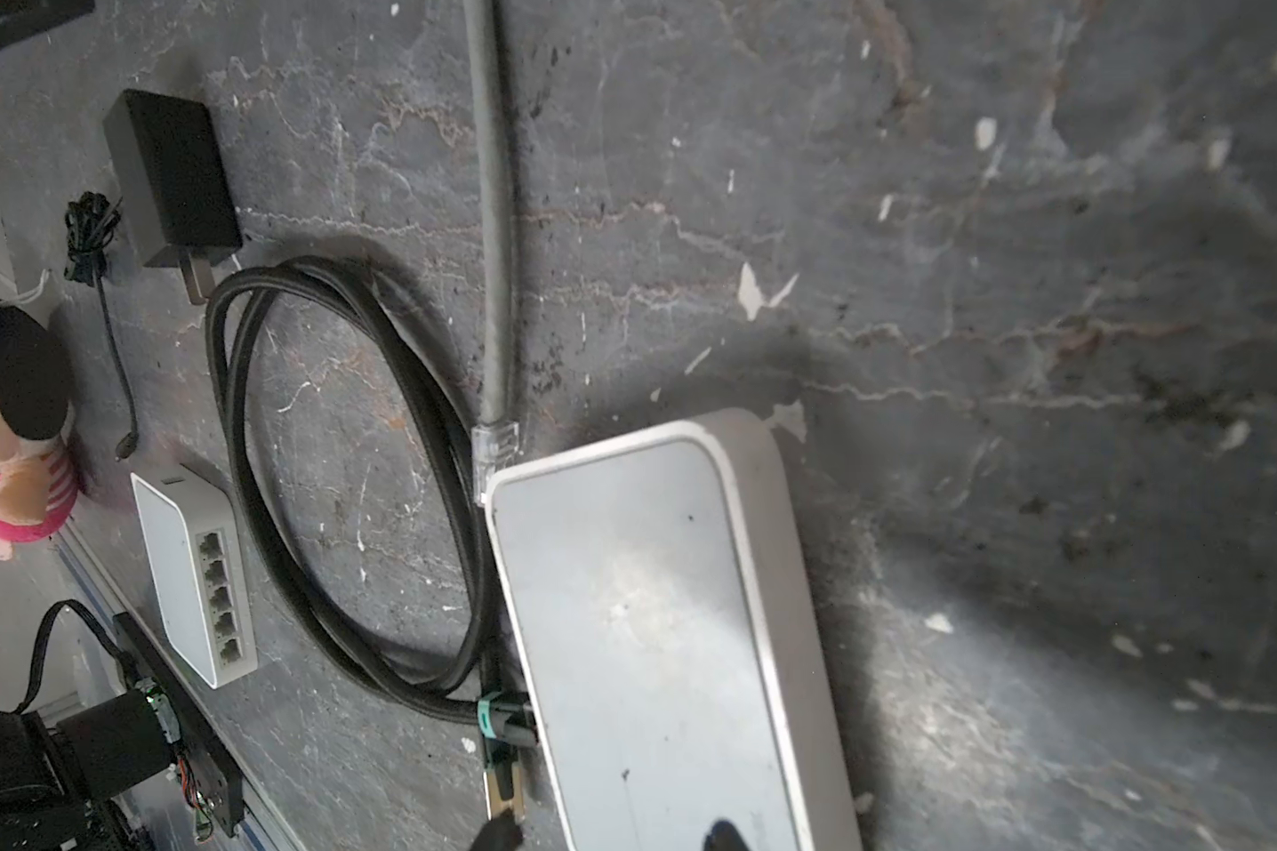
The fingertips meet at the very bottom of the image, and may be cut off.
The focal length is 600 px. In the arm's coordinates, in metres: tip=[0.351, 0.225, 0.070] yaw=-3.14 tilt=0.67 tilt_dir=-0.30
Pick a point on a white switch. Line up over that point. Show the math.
White switch: at (660, 637)
Spot straight below the gripper: (709, 730)
Gap right in the picture ≈ -0.012 m
Gap up in the picture ≈ 0.016 m
Picture right, in the arm's axes = (cos(yaw), sin(yaw)) = (cos(-3.14), sin(-3.14)) = (-1.000, -0.002)
Picture up, in the arm's axes = (-sin(yaw), cos(yaw)) = (0.002, -1.000)
Move = gap right × picture right + gap up × picture up = -0.012 × (-1.000, -0.002) + 0.016 × (0.002, -1.000) = (0.012, -0.016) m
Goal = tip + move = (0.351, 0.225) + (0.012, -0.016) = (0.363, 0.209) m
Distance to move = √(0.012² + (-0.016)²) = 0.02000 m
Lined up before moving (within 0.02 m)? 0.02000 ≥ 0.02, so no
